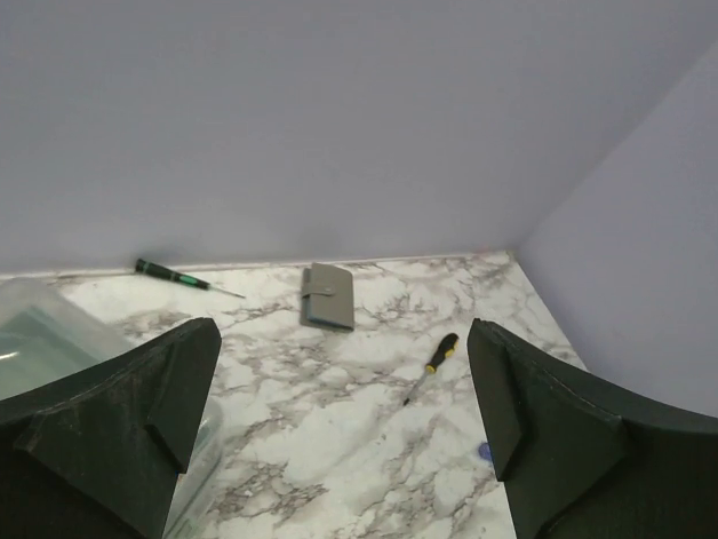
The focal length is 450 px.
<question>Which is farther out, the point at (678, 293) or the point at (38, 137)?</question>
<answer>The point at (678, 293)</answer>
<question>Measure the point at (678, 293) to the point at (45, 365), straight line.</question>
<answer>844 mm</answer>
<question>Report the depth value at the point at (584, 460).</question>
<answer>76 mm</answer>
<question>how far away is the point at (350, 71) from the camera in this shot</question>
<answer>473 mm</answer>
